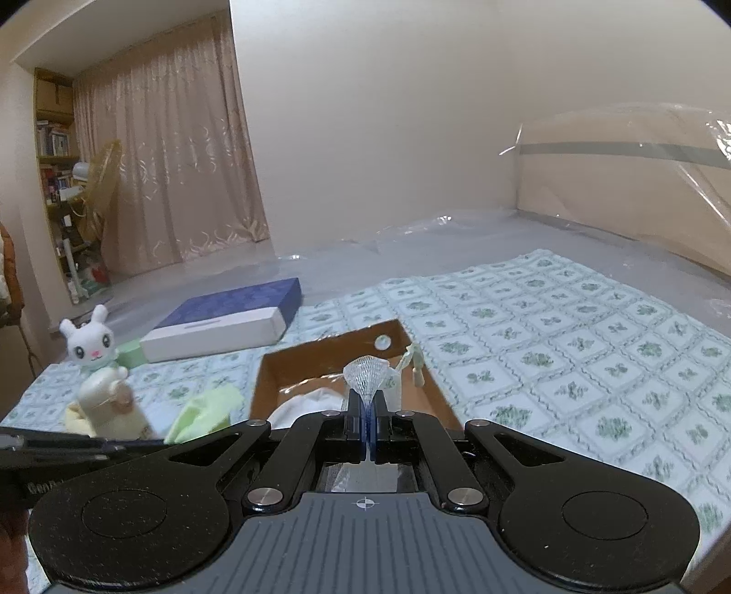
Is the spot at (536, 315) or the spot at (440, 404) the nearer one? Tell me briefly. Looks like the spot at (440, 404).
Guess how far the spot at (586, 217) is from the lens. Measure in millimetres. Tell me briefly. Its depth is about 1069 mm.
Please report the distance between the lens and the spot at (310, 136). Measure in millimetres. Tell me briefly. 1293 mm from the camera.
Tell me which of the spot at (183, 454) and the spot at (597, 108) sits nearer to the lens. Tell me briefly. Pretty sure it's the spot at (183, 454).
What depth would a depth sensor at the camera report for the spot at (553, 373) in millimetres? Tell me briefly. Maybe 424 mm.
